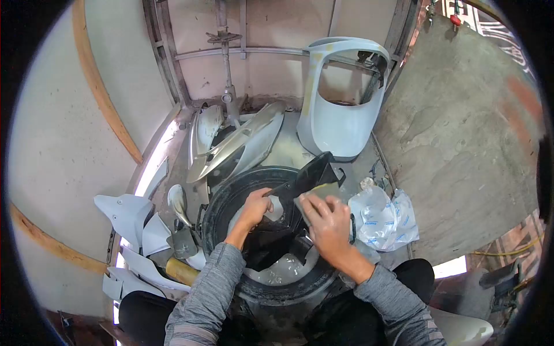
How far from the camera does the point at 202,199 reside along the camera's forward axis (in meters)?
0.71

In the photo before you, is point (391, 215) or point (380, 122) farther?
point (380, 122)

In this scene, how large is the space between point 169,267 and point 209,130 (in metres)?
0.64

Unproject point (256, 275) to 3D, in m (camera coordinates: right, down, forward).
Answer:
(-0.082, 0.332, 0.539)

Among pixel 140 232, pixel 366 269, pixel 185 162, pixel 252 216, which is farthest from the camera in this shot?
pixel 185 162

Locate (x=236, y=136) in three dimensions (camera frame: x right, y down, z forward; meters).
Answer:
(-0.192, -0.185, 0.745)

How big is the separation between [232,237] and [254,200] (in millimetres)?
104

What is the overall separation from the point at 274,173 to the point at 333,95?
0.87 metres

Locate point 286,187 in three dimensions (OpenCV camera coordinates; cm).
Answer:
(1.6, 2.2, 45.3)

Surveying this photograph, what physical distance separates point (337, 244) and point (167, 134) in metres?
1.25

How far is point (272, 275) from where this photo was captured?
0.55 meters

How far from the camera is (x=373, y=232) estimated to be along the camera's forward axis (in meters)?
0.57

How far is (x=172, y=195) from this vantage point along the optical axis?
693mm

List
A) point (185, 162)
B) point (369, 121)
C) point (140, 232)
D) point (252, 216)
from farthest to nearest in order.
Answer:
point (185, 162) → point (369, 121) → point (140, 232) → point (252, 216)

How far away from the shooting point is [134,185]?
68.6 centimetres

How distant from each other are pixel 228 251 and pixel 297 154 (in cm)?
69.9

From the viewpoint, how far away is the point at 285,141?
985 millimetres

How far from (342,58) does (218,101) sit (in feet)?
2.92

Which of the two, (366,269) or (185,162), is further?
(185,162)

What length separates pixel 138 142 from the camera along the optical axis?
81.8 cm

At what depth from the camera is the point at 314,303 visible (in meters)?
0.56

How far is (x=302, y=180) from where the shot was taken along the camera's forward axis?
419mm

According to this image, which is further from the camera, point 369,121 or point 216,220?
point 369,121
